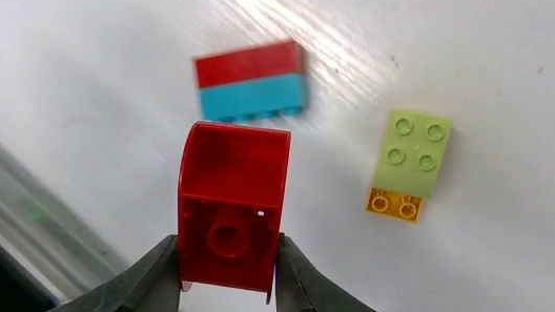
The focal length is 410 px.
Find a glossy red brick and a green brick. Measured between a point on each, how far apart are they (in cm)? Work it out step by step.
Glossy red brick: pixel (232, 166), depth: about 13.4 cm
Green brick: pixel (415, 140), depth: about 22.0 cm
Gap across the image: about 9.8 cm
Depth gap = 22.0 - 13.4 = 8.6 cm
Distance = sqrt(gap across the image^2 + depth gap^2) = sqrt(9.8^2 + 8.6^2) = 13.0 cm
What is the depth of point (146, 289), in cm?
9.5
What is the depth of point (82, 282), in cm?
36.6
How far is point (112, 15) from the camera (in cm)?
29.9
